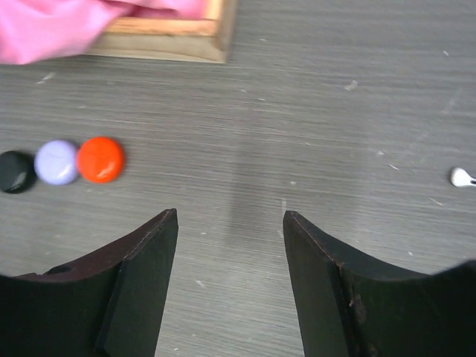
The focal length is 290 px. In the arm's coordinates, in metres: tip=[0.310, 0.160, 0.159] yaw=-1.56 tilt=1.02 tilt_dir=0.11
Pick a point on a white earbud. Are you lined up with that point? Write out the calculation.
White earbud: pixel (460, 178)
Where the gripper would land if lowered straight down: (255, 219)
Gap right in the image ≈ 0.185 m
Gap up in the image ≈ 0.035 m
Image right, in the arm's axes = (cos(yaw), sin(yaw)) = (cos(-1.56), sin(-1.56)) = (0.011, -1.000)
Image up, in the arm's axes = (-sin(yaw), cos(yaw)) = (1.000, 0.011)
Move = gap right × image right + gap up × image up = 0.185 × (0.011, -1.000) + 0.035 × (1.000, 0.011) = (0.037, -0.185) m
Target = tip + move = (0.310, 0.160) + (0.037, -0.185) = (0.347, -0.025) m
Distance to move = √(0.037² + (-0.185)²) = 0.189 m
Lined up (within 0.02 m)? 0.189 ≥ 0.02, so no
